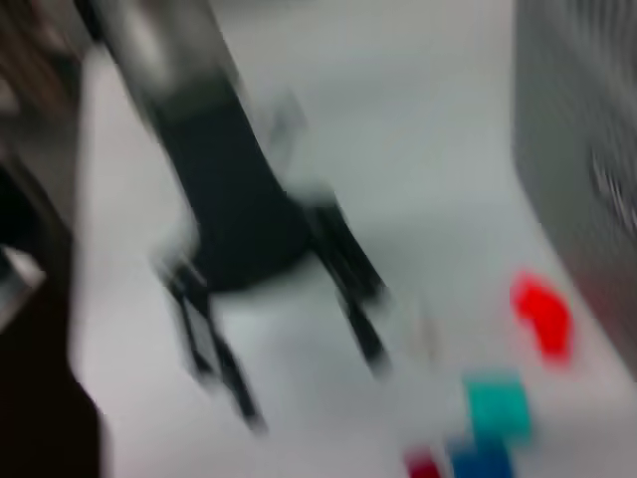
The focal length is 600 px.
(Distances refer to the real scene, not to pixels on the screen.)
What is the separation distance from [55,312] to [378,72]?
1.796ft

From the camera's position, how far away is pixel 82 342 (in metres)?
0.451

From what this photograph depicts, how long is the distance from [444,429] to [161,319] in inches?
8.62

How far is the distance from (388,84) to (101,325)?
1.078 ft

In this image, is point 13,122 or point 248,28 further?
point 13,122

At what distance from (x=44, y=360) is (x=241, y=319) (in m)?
0.526

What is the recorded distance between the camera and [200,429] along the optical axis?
389 mm

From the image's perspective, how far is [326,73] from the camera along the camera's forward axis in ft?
1.953

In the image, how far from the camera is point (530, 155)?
404 mm

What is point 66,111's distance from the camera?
2114mm

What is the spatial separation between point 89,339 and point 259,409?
0.151 meters

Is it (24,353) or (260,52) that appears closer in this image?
(260,52)

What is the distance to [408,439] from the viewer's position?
1.179 feet

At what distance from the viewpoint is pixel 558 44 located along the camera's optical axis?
1.014 feet

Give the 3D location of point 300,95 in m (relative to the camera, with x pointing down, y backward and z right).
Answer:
(-0.142, -0.582, -0.024)

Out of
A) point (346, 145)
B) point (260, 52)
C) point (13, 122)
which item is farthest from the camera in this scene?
point (13, 122)

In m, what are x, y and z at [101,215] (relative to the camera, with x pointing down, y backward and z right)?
(-0.024, -0.533, -0.196)

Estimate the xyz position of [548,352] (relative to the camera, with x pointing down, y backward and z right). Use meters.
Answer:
(0.067, -0.370, 0.136)

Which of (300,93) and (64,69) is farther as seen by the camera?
(64,69)

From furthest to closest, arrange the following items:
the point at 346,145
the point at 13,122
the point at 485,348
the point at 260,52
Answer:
1. the point at 13,122
2. the point at 260,52
3. the point at 346,145
4. the point at 485,348

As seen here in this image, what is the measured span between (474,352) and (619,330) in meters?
0.085

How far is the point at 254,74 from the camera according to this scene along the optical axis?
61.8 cm

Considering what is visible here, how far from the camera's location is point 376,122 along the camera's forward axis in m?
0.536
